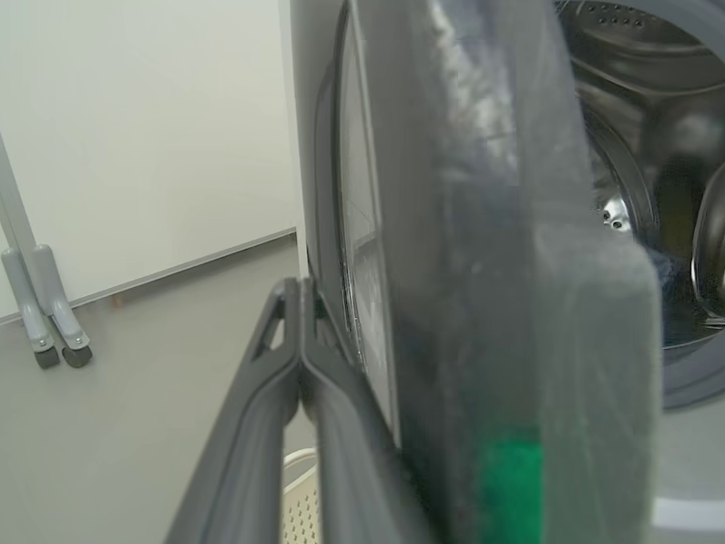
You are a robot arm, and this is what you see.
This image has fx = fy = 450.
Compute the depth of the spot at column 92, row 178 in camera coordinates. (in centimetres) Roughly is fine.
92 centimetres
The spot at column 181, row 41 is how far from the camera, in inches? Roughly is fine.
37 inches
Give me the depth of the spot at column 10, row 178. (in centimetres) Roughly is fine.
81 centimetres
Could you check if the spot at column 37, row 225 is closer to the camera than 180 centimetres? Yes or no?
Yes
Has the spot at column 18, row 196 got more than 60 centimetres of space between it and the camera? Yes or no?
Yes
